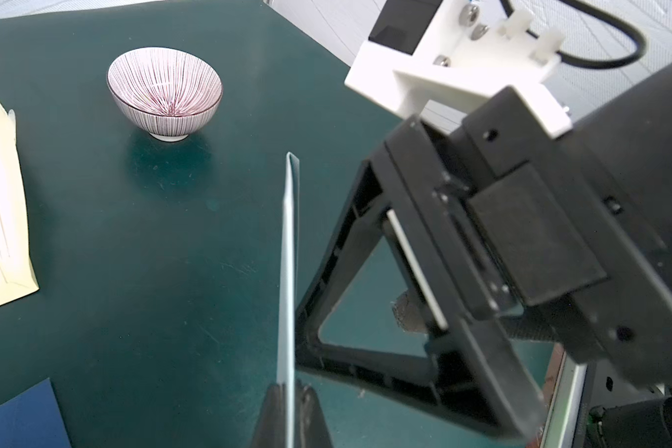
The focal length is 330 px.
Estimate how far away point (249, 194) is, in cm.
35.6
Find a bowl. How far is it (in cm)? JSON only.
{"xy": [165, 87], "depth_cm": 38.2}
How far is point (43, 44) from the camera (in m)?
0.415
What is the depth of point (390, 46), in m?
0.133
